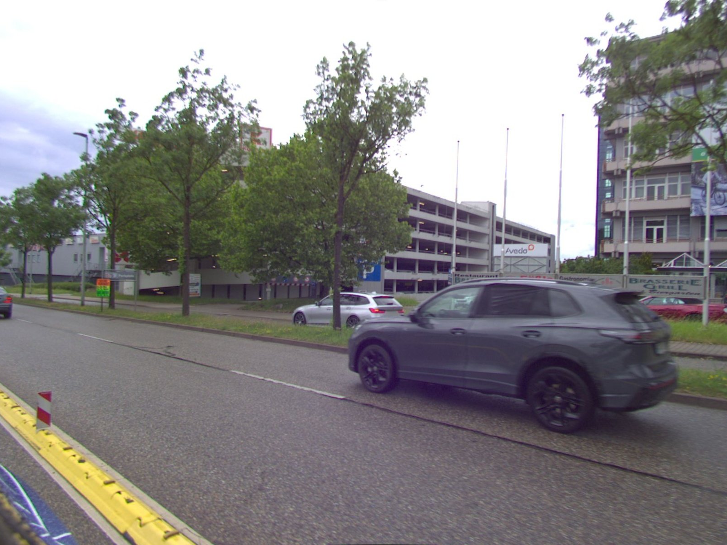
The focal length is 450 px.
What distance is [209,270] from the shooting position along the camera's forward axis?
164 ft

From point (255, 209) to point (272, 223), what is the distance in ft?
6.03

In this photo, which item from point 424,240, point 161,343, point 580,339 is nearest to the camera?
point 580,339

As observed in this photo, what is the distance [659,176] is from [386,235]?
108ft

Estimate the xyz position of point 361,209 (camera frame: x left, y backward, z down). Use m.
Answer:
(0.13, -26.92, -3.65)

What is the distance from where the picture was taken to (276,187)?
2925 centimetres

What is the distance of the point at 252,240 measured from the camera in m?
27.4

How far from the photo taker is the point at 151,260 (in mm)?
40885

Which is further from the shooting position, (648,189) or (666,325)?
(648,189)

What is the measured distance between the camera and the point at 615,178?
156ft

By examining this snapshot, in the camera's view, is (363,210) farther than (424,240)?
No

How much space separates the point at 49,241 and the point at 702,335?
125ft

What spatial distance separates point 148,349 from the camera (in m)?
11.3

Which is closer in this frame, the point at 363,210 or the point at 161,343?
the point at 161,343

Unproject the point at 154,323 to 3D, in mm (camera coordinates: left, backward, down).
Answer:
(8442, -18750, 1984)

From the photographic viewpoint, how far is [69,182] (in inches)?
903

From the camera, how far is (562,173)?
16.5m

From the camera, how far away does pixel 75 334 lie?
47.3ft

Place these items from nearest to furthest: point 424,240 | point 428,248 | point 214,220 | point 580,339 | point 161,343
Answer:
point 580,339
point 161,343
point 214,220
point 424,240
point 428,248

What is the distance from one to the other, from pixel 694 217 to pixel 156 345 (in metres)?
49.8

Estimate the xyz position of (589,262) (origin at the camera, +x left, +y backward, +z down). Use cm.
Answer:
(-2197, -4302, -91)

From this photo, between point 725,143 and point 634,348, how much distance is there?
5.54 m

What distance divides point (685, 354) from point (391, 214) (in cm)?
2455
